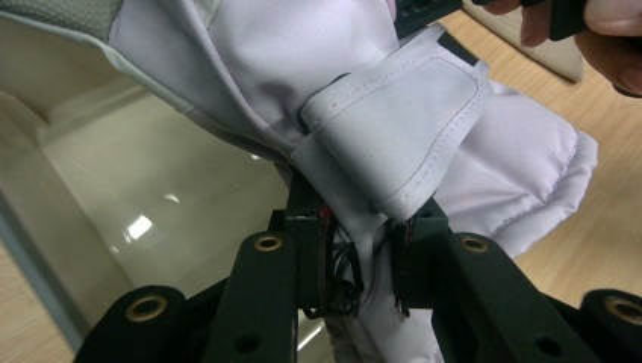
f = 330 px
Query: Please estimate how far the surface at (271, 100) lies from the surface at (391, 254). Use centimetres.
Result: 5.2 centimetres
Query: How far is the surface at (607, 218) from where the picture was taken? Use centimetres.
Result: 30.2 centimetres
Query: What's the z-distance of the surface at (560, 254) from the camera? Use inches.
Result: 10.9 inches
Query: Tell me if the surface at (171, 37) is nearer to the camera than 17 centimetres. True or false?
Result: True
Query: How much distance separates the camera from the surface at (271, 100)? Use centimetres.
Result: 8.6 centimetres
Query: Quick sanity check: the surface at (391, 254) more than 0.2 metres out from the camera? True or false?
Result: False
